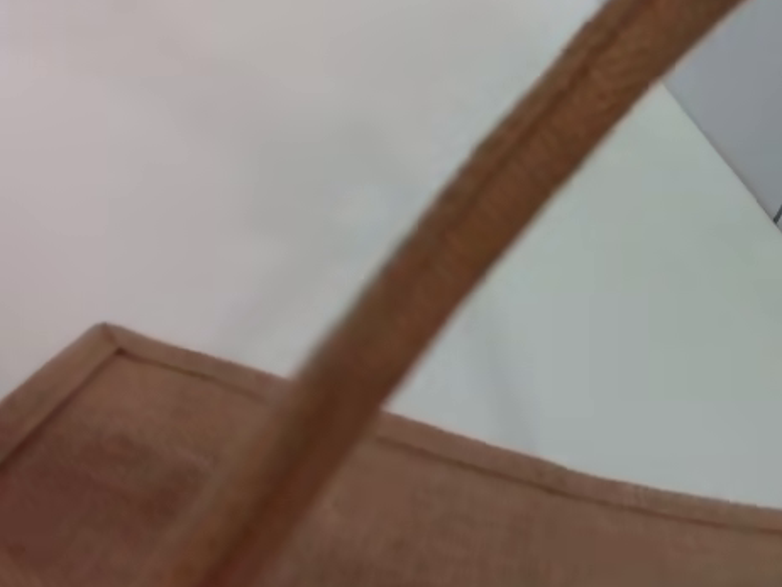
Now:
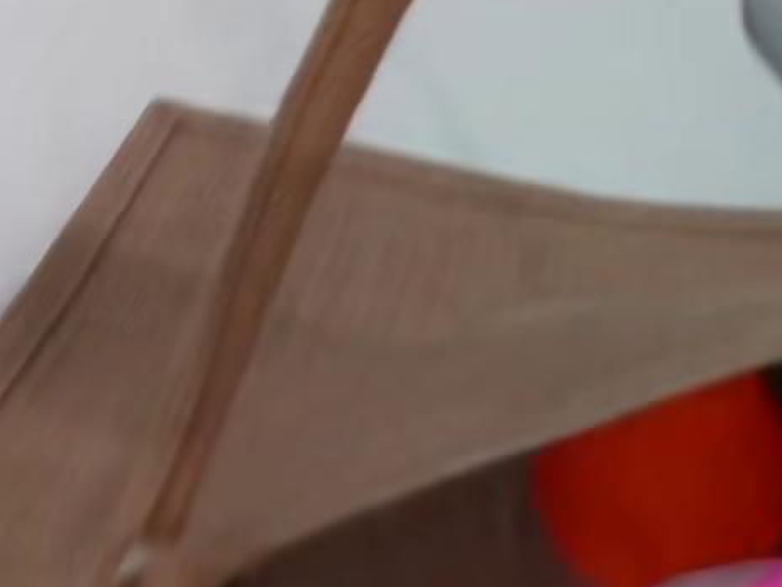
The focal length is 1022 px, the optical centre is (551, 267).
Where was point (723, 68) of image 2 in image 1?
out of view
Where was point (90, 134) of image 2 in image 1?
[139, 303]
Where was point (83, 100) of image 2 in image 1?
[140, 269]
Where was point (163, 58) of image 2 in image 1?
[231, 241]
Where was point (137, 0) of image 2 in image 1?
[216, 184]
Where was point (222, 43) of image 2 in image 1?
[293, 236]
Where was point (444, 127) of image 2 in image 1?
[508, 355]
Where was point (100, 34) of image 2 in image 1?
[171, 209]
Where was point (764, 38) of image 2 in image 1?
out of view
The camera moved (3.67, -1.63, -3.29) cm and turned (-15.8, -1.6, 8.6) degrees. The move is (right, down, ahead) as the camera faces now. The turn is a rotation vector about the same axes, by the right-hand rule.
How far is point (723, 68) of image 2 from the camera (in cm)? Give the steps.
Same point in image 1: out of view, so can't triangulate
Estimated depth ≈ 49.4 cm
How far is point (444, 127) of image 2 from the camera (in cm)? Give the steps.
Same point in image 1: (508, 355)
Lens distortion: small
Corrected for the turn = (508, 355) rotated by (15.8, 1.6, -8.6) degrees = (529, 75)
Disparity in x = 529 - 444 = 85 px
Pixels from centre = 529 - 551 = -22 px
Depth = (focal length * move right - pixels from centre * move ahead) / disparity = (1022 * 3.67 - (-22) * (-3.29)) / 85 = (3750.74 - 72.38) / 85 = 3678.36 / 85 = 43.3 cm
